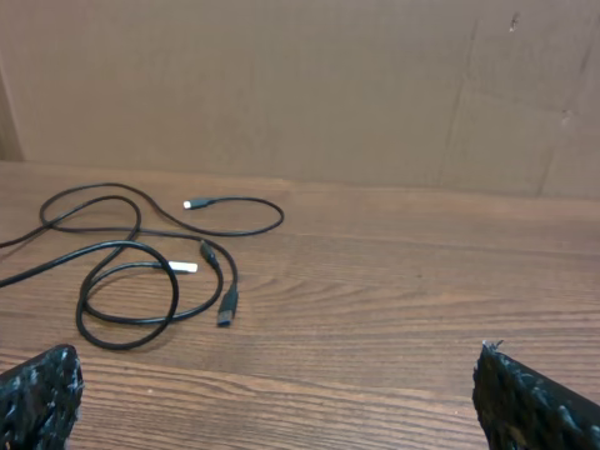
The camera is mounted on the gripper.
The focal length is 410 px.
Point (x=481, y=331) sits 0.354 meters from the camera.
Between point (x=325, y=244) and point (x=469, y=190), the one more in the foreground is point (x=325, y=244).
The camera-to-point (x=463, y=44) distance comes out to 0.528 meters.
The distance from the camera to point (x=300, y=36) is 0.539 meters.
